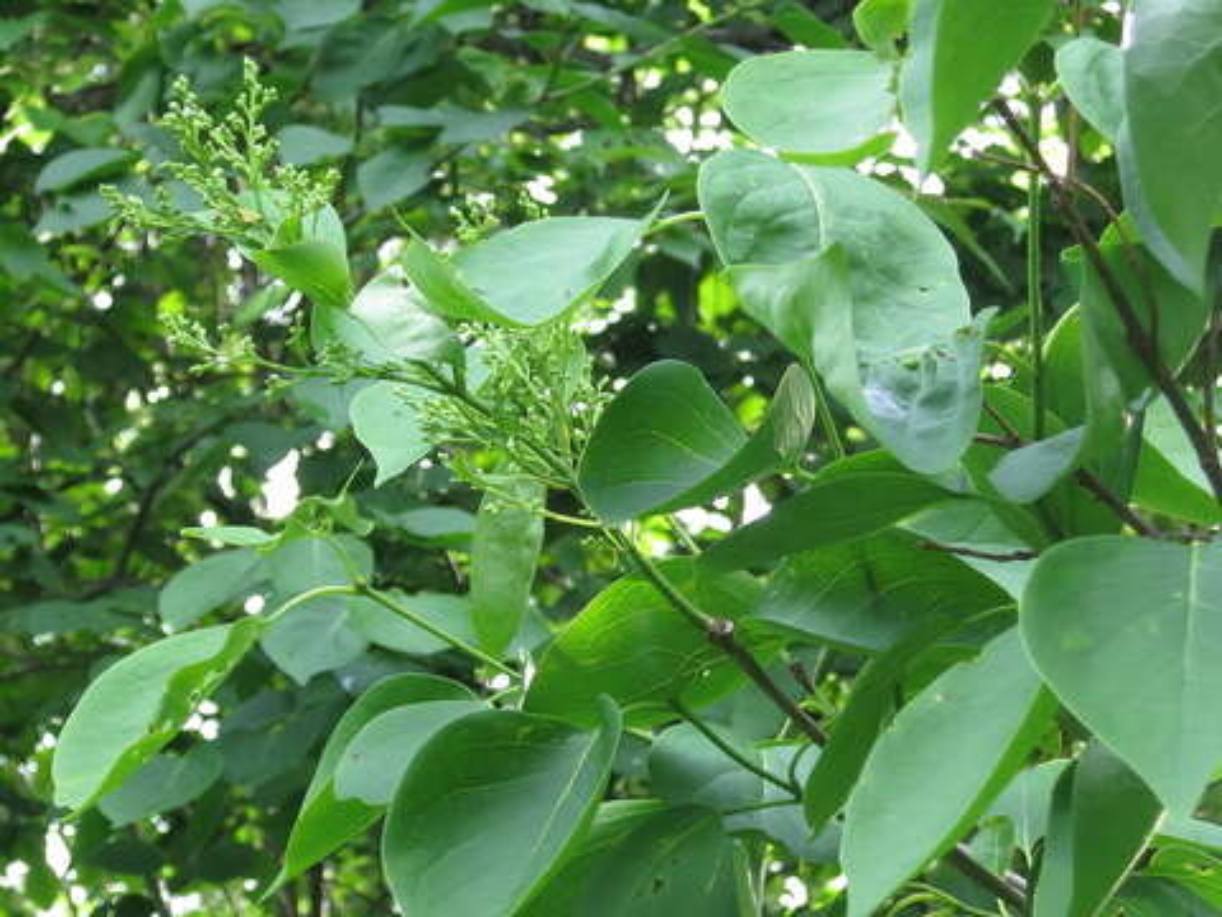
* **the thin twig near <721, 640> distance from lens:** 861 millimetres.
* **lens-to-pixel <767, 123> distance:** 825 millimetres.
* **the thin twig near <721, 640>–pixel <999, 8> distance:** 226 millimetres.
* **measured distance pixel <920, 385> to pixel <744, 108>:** 108 millimetres.
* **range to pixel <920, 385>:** 771 millimetres.
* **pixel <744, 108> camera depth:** 827 millimetres.
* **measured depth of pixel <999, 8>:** 723 millimetres.
